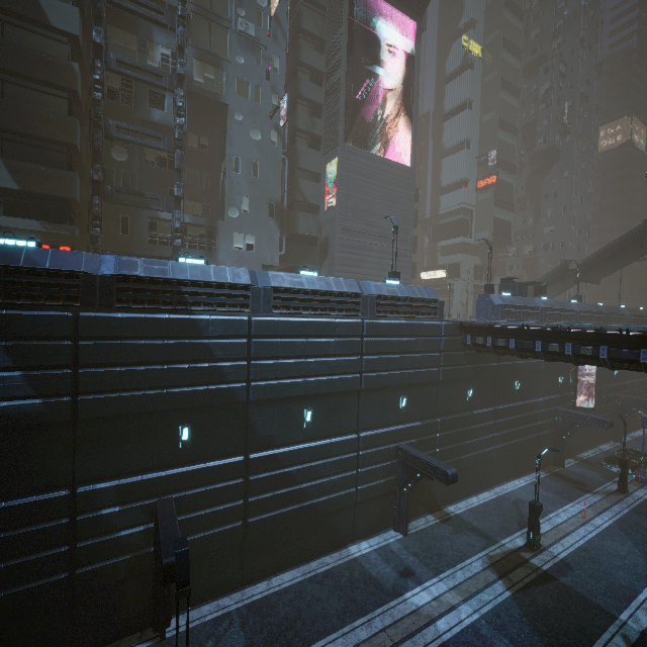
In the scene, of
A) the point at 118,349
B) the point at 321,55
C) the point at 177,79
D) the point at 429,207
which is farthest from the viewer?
the point at 429,207

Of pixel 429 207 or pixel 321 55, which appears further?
pixel 429 207

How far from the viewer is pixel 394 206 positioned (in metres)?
32.0

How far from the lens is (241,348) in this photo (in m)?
13.6

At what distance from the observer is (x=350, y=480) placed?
1675 centimetres

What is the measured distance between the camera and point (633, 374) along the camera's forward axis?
36250mm

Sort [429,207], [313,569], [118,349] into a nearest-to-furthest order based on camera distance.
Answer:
[118,349] < [313,569] < [429,207]

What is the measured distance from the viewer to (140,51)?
22141 mm

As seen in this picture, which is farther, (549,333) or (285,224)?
(285,224)

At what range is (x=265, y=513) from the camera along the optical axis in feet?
47.9

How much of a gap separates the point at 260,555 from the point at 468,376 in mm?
15707

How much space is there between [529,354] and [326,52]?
32.5 m

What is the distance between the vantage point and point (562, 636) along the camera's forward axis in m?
12.6

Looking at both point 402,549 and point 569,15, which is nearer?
point 402,549

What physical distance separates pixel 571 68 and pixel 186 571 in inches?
3264

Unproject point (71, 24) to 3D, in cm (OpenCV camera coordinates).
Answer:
(-1390, -1646, 1783)

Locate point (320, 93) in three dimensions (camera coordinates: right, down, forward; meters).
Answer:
(-0.24, -21.84, 30.72)

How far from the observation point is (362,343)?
17.0 metres

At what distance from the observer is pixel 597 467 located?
89.9 ft

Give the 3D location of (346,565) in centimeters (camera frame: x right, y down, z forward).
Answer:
(111, 1177, 1573)

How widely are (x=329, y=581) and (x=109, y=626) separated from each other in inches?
339

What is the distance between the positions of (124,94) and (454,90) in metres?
50.4

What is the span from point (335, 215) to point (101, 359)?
2265 centimetres
